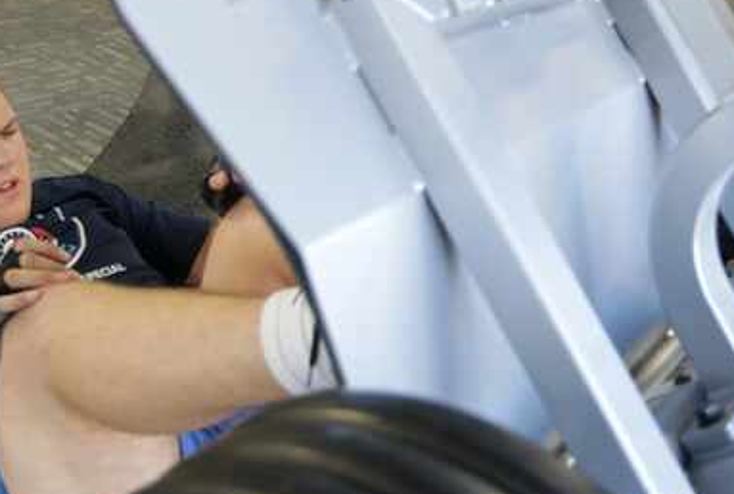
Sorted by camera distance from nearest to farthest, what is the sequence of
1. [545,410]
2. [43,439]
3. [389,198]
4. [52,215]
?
[389,198] → [545,410] → [43,439] → [52,215]

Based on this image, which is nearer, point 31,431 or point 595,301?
point 595,301

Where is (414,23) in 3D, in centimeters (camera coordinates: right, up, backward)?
(3, 14, -64)

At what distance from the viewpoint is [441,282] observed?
63 centimetres

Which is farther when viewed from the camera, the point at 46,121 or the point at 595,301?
the point at 46,121

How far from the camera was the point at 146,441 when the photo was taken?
1113 mm

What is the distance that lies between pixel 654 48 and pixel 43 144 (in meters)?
2.61

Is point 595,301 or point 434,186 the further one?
point 595,301

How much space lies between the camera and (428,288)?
0.62 m

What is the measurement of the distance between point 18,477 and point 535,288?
2.47ft

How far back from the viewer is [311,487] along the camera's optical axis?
497mm

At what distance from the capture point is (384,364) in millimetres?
599

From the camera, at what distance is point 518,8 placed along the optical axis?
2.39ft

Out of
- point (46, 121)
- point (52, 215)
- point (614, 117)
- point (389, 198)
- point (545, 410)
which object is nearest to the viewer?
point (389, 198)

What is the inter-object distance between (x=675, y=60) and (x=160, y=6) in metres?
0.51

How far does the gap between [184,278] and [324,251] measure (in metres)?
1.14

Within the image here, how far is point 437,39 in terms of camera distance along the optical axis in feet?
2.12

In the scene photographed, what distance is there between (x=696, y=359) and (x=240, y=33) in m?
0.45

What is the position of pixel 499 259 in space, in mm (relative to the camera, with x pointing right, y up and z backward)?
(81, -7, -607)

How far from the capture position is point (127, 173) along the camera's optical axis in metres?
3.11

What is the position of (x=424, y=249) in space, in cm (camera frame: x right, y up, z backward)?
(4, 0, -62)

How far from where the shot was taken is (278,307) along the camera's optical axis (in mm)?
711

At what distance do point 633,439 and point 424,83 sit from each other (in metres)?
0.25
